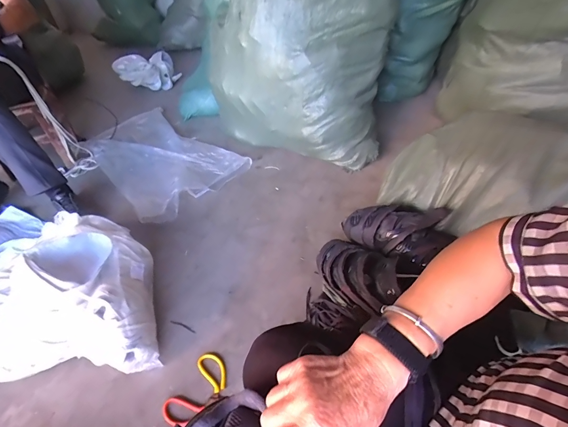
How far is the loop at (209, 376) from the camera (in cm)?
77.0
